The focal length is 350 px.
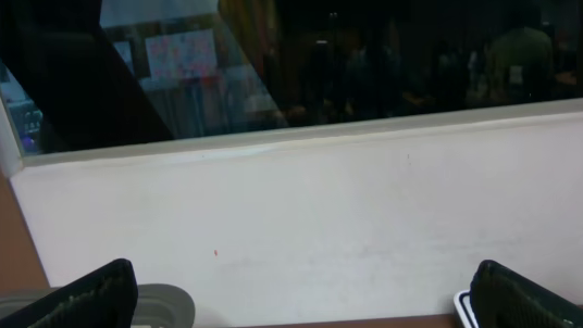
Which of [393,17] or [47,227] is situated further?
[47,227]

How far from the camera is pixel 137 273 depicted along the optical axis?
0.685m

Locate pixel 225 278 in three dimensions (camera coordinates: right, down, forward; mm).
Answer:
(-124, 216, 675)

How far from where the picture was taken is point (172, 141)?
0.641 metres

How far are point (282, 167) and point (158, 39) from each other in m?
0.298

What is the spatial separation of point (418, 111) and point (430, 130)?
48 mm

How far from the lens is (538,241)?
60.6cm

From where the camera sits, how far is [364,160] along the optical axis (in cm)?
58.5

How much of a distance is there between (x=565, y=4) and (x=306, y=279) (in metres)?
0.626

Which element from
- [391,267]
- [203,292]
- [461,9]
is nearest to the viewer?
[461,9]

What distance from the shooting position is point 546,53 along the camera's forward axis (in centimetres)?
55.1

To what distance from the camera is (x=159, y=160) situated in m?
0.613

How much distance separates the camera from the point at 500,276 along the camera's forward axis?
0.272ft

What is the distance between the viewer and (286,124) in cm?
61.8

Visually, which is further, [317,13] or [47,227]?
[47,227]

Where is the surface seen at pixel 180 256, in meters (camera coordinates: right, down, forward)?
(-0.208, 0.173, 0.667)

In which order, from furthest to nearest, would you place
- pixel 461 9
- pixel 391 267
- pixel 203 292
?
pixel 203 292, pixel 391 267, pixel 461 9

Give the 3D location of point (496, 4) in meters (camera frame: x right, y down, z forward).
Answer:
(0.321, -0.250, 0.534)

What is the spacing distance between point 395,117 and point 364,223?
0.191m

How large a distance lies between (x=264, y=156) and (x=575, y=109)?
0.510m

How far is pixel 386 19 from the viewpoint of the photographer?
21.74 inches

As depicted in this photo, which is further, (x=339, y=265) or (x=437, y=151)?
(x=339, y=265)

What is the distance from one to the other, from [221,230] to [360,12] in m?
0.442
